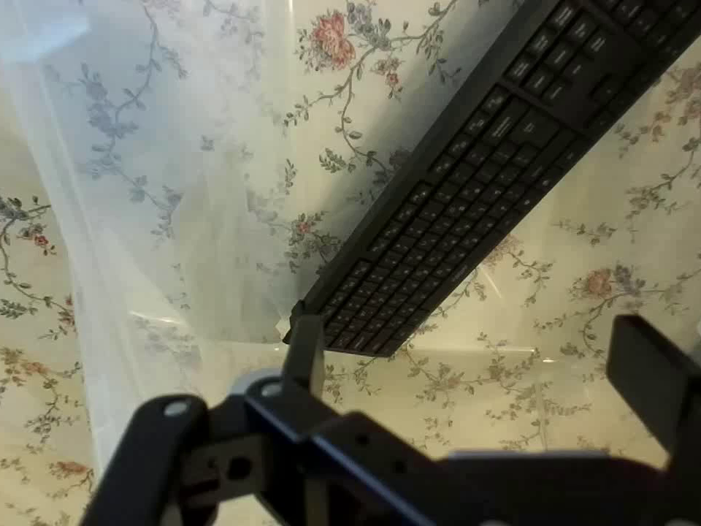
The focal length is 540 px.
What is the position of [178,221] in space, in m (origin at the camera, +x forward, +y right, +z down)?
(0.485, -0.153, -0.037)

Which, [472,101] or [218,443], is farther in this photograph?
[472,101]

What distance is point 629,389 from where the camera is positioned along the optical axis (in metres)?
0.146

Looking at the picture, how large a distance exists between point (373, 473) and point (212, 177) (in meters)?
0.408

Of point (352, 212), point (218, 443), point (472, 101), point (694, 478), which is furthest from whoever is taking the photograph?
point (352, 212)

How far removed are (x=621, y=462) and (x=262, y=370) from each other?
1.750 ft

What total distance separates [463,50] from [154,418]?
0.365 metres

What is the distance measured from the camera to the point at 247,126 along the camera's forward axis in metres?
0.430

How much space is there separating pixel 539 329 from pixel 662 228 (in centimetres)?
15.9

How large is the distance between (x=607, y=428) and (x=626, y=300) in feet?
0.678

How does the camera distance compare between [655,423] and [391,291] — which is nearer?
[655,423]

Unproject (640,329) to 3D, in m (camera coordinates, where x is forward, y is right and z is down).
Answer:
(0.140, 0.077, 0.018)

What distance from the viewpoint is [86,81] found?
407 mm

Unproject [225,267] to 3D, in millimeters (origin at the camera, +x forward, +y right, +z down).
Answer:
(518, -119, 5)

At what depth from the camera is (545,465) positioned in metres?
0.093

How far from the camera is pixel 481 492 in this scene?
81 mm

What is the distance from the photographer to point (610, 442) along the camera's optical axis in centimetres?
66.8

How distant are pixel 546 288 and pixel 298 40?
33.5cm

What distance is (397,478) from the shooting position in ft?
0.271

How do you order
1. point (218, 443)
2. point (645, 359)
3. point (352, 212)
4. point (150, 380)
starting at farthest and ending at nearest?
point (150, 380), point (352, 212), point (645, 359), point (218, 443)

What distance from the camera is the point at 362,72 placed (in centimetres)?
40.5

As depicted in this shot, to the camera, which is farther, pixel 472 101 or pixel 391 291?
pixel 391 291

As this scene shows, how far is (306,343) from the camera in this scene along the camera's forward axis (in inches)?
5.40
